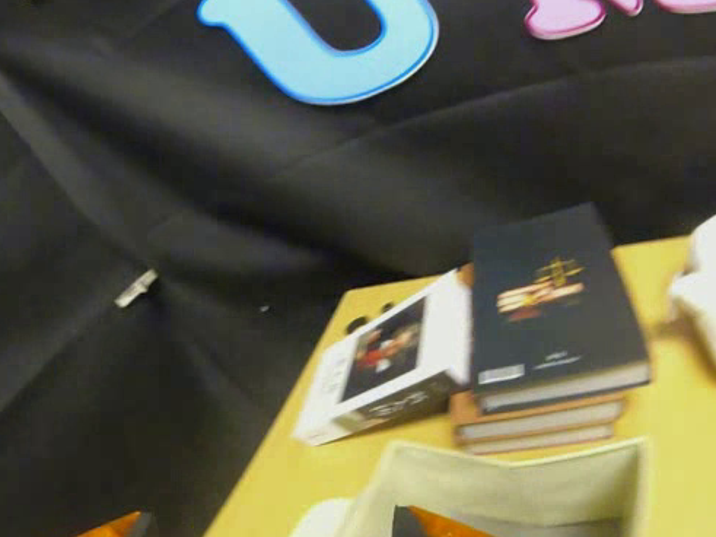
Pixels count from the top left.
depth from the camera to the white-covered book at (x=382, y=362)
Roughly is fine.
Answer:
0.58 meters
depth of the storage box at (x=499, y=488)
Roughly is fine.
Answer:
0.32 meters
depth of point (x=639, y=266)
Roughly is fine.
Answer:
0.61 meters
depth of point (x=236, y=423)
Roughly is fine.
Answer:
1.06 meters
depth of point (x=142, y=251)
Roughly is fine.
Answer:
1.00 meters
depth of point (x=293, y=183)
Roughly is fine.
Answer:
0.85 meters
